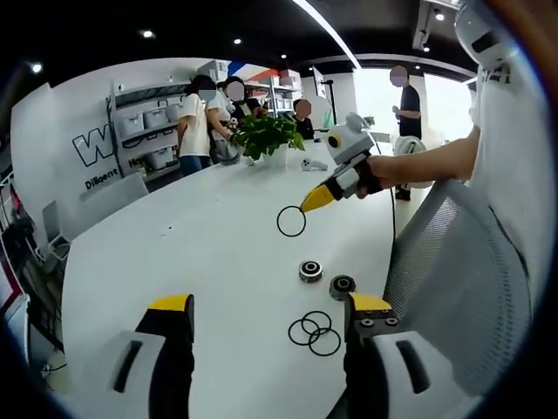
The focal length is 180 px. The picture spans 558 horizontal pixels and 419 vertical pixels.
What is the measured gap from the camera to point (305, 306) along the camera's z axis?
0.834 ft

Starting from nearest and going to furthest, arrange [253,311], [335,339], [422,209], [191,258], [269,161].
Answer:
[335,339] → [253,311] → [422,209] → [191,258] → [269,161]

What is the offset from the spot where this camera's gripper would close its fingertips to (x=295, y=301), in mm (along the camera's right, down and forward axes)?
(27, 81, 151)

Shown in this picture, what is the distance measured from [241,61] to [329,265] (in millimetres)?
4446

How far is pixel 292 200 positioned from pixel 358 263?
32.5 centimetres

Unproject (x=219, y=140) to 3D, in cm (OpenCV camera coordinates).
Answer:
(-51.1, -66.0, 152.9)

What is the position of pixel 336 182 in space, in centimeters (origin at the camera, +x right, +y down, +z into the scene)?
(8.7, -4.3, 25.4)

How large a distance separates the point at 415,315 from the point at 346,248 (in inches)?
7.95

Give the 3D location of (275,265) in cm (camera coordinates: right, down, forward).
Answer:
(-0.1, 10.1, 34.4)

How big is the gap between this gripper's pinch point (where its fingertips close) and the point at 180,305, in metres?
0.066

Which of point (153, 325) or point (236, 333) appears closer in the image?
point (153, 325)

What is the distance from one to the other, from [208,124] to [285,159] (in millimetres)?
1021

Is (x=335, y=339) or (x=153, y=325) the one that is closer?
(x=153, y=325)

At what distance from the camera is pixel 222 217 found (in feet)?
1.781

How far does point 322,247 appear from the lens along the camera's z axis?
37.4 centimetres

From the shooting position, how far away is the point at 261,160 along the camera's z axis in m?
1.198

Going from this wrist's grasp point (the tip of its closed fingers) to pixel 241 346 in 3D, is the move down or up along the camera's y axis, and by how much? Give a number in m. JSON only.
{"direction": "down", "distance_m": 0.126}

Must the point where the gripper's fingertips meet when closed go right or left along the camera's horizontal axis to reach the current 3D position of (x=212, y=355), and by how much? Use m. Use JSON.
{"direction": "left", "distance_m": 0.092}

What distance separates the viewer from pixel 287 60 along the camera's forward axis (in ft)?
12.404

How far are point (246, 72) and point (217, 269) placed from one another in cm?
441.2

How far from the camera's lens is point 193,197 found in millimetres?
736

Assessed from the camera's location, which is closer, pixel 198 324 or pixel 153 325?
pixel 153 325

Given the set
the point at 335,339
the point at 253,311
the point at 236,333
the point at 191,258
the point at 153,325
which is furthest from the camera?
the point at 191,258

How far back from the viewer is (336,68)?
162.76 inches

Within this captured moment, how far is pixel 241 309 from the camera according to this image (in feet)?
0.860

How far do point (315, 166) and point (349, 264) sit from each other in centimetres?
63.0

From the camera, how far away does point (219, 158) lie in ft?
3.939
